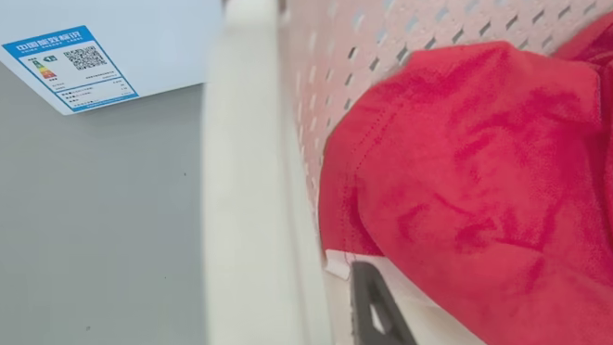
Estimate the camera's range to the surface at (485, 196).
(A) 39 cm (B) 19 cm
B
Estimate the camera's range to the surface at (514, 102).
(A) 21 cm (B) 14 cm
A
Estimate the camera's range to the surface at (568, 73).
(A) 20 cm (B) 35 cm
A
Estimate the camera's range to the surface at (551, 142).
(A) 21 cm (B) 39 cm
A
